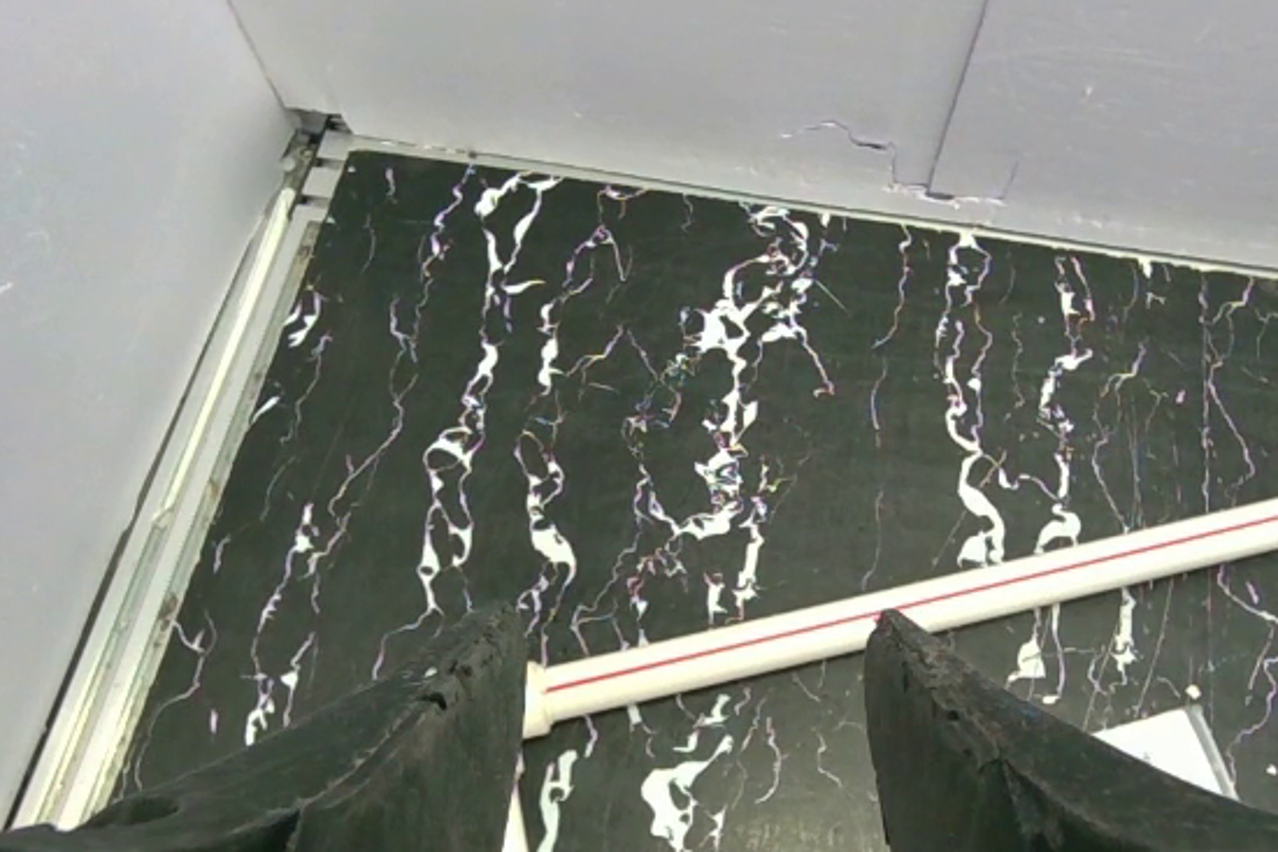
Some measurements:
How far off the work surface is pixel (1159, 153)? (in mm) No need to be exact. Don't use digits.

fifty-eight millimetres

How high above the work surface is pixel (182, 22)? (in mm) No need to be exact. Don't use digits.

ninety-four millimetres

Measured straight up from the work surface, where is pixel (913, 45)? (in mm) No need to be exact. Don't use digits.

one hundred two millimetres

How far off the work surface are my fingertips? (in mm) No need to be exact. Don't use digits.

three hundred thirty-six millimetres

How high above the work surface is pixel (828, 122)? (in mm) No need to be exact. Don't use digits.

forty-five millimetres

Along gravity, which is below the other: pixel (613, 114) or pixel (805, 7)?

pixel (613, 114)

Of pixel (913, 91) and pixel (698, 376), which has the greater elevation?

pixel (913, 91)

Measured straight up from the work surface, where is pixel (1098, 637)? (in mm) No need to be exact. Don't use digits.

zero millimetres

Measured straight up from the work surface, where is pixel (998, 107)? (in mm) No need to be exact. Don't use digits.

seventy-three millimetres

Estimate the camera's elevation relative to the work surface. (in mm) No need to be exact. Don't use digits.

four hundred eighty-one millimetres

